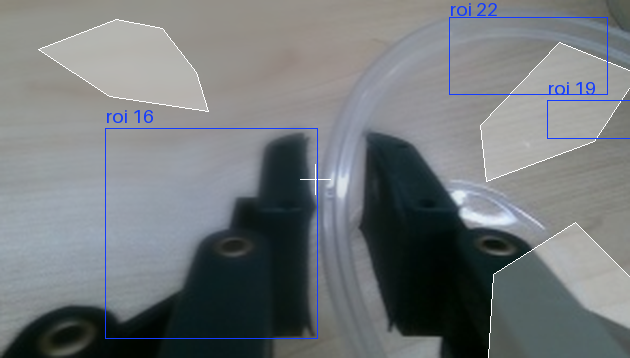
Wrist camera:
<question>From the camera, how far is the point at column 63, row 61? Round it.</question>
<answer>16 cm</answer>
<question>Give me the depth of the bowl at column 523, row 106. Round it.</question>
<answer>20 cm</answer>
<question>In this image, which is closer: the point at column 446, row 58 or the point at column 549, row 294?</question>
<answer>the point at column 549, row 294</answer>
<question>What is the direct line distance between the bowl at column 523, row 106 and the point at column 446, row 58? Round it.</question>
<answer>4 cm</answer>
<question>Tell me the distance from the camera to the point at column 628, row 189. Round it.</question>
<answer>19 cm</answer>
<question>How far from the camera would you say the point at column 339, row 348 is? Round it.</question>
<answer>13 cm</answer>
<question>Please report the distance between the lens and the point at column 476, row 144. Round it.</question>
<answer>18 cm</answer>
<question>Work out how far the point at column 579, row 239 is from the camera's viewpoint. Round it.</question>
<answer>17 cm</answer>
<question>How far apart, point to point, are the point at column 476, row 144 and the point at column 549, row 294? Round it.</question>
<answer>13 cm</answer>
